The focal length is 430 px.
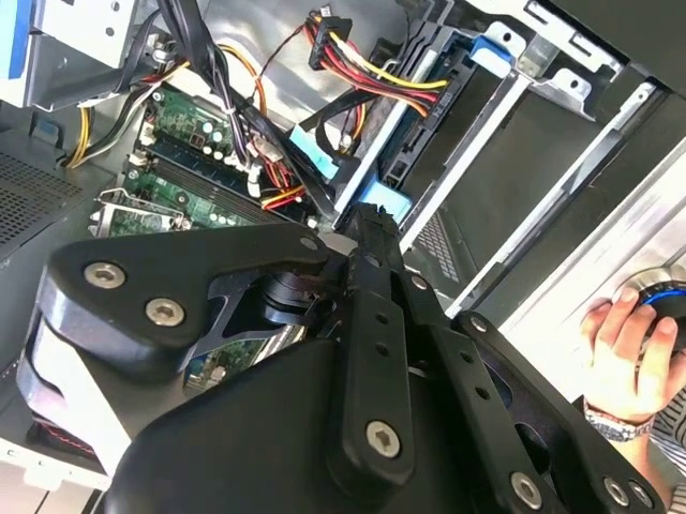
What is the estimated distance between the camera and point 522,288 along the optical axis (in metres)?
0.210

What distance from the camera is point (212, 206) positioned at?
36.7cm

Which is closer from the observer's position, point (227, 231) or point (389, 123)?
point (227, 231)

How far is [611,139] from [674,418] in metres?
0.694

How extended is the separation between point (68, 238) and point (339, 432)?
33.6 cm

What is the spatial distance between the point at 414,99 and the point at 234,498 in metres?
0.169

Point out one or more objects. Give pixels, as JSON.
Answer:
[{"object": "light-blue flat cable", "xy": [312, 148]}]

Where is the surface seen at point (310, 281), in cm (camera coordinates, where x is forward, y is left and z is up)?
(10.9, 0.8, -0.7)

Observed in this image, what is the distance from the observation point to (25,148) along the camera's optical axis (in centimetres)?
33.4

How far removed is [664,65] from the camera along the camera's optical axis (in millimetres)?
158

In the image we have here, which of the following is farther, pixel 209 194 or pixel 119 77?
pixel 209 194

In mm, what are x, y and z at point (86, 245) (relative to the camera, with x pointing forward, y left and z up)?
(75, 45, 2)

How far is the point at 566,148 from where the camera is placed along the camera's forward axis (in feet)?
0.735

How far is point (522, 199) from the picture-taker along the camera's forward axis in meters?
0.249

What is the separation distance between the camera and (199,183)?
349 mm

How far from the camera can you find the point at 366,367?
0.074m

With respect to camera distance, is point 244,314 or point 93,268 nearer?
point 93,268

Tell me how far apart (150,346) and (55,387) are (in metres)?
0.026
